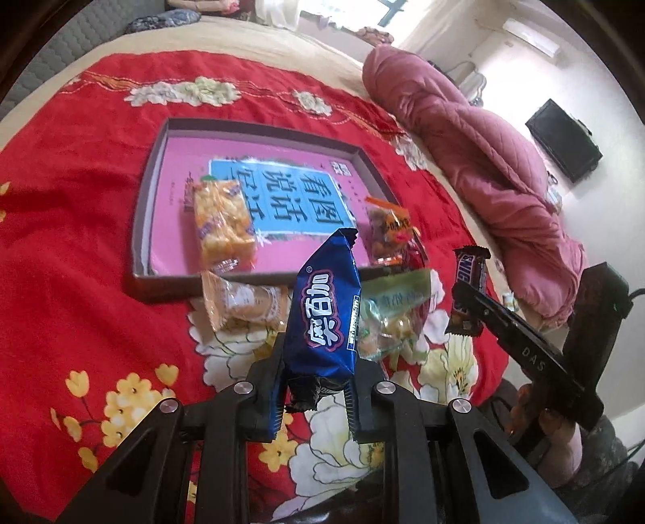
Judge whether the point at (452, 180) lies more than 50 centimeters away from the camera. (Y/N) Y
Estimate the true distance between the point at (346, 225) and the point at (115, 227). 25.0 centimeters
Range to the point at (115, 227)? 16.2 centimeters
If I'm looking through this camera, how far away is the point at (510, 334)? 13.0 centimeters
How much deeper does the point at (339, 153) sit in the image than the point at (257, 355)? 19.0 centimeters
